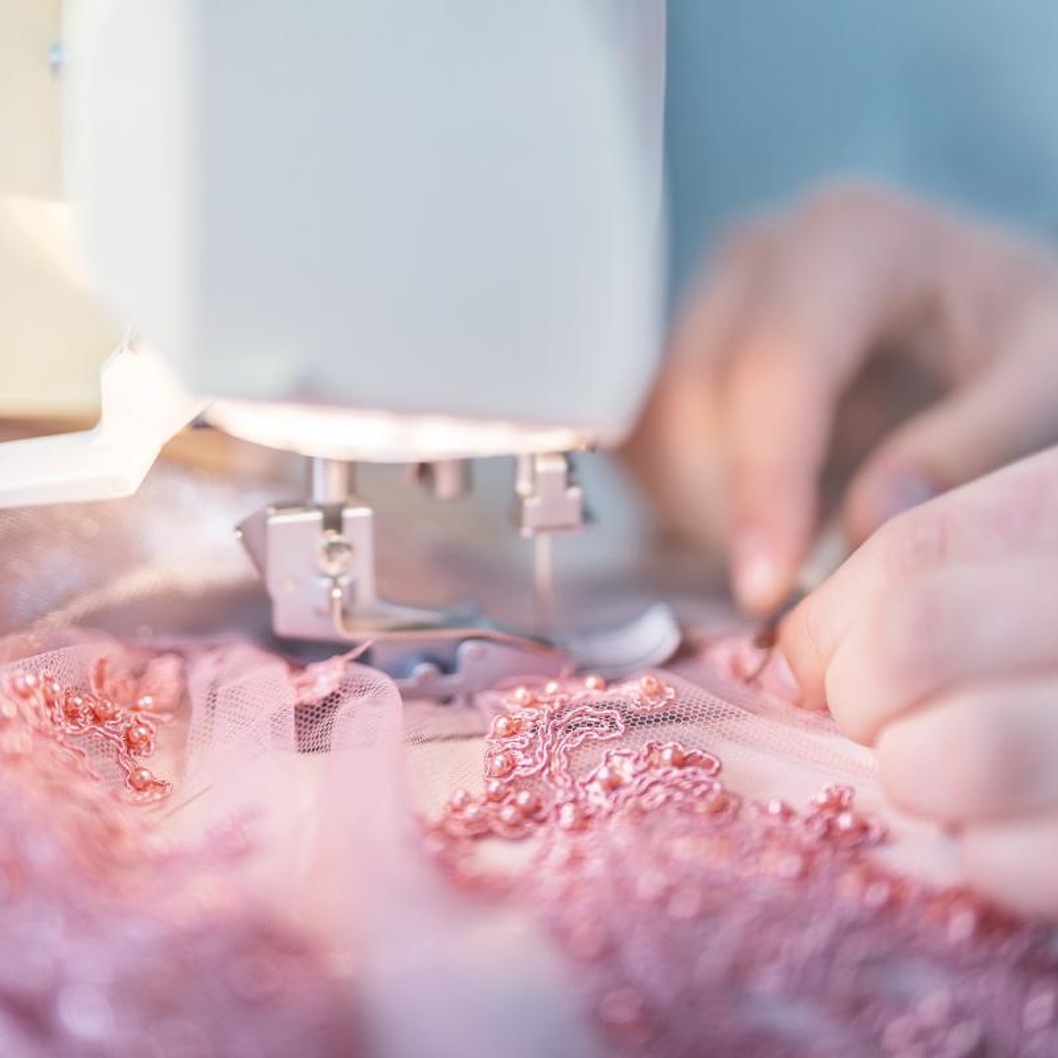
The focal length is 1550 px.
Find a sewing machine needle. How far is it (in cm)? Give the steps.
Pixel: (544, 581)
Opposite edges: (544, 533), (544, 631)
Apparent size = 631 - 533 = 98 px
Real size: about 1.3 cm
Distance = focal length * real size / apparent size = 1550 * 1.3 / 98 = 20.6 cm
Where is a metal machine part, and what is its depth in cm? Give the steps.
Pixel: (422, 638)
Opposite edges: (247, 552), (673, 647)
Apparent size = sqrt((673 - 247)^2 + (647 - 552)^2) = 436 px
Real size: about 5.6 cm
Distance = focal length * real size / apparent size = 1550 * 5.6 / 436 = 19.9 cm
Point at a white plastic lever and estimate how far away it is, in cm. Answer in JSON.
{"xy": [66, 454], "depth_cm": 19.2}
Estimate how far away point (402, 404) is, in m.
0.16
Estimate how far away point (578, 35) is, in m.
0.16
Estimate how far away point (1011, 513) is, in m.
0.19
